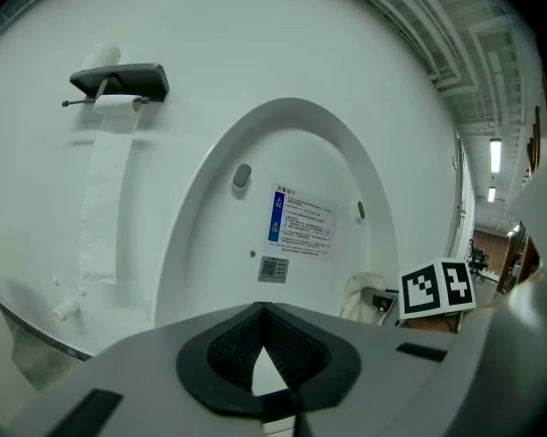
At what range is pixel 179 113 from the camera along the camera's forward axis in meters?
0.303

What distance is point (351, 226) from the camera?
309mm

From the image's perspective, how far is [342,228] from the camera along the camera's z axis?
0.297m

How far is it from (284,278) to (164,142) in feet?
1.330

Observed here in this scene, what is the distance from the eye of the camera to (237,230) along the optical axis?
0.203 metres

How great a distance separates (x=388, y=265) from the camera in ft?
0.948

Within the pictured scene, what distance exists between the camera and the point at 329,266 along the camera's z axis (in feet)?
0.902

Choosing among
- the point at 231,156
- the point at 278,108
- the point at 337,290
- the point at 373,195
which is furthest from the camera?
the point at 373,195

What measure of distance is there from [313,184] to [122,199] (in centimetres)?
44.3

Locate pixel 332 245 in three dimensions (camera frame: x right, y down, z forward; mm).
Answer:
(113, 51, 281)

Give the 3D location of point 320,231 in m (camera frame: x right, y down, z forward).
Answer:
(0.084, 0.023, 0.271)

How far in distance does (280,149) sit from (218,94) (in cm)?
27.1

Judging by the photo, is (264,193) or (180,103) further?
(180,103)

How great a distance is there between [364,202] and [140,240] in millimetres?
558

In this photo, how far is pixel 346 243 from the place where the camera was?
11.78 inches

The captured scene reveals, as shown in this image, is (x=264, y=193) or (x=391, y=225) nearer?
(x=264, y=193)

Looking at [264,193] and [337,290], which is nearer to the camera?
[264,193]

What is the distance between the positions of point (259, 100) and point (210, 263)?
43.0 centimetres

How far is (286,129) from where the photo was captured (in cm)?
26.2

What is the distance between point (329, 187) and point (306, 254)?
0.140 m

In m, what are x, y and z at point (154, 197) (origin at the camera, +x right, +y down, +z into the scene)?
(-0.287, -0.057, 0.307)

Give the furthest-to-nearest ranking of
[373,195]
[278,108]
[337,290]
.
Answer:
1. [373,195]
2. [337,290]
3. [278,108]

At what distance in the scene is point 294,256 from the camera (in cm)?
24.3
